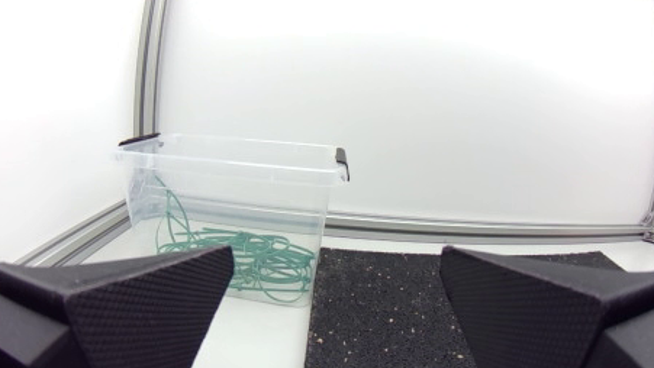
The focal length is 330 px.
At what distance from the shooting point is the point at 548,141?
599mm

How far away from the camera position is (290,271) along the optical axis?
0.37m

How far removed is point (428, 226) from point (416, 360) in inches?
14.05

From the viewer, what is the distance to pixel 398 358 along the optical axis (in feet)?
0.94

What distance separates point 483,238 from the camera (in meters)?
0.61

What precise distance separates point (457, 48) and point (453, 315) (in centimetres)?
48.0

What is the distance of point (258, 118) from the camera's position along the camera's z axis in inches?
23.99

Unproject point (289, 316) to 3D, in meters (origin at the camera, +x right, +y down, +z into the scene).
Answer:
(-0.044, 0.154, 0.359)

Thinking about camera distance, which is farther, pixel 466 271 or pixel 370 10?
pixel 370 10

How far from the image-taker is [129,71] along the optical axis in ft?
1.72

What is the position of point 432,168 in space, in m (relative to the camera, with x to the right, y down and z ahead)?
(0.208, -0.029, 0.624)

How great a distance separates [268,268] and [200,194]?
115 mm

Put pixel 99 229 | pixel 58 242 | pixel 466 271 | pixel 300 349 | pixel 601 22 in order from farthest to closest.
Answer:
1. pixel 601 22
2. pixel 99 229
3. pixel 58 242
4. pixel 300 349
5. pixel 466 271

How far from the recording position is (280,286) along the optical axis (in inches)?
14.88

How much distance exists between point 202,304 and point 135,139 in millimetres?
380

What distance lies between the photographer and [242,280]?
1.235 feet

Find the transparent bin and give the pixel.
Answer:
(234, 164)
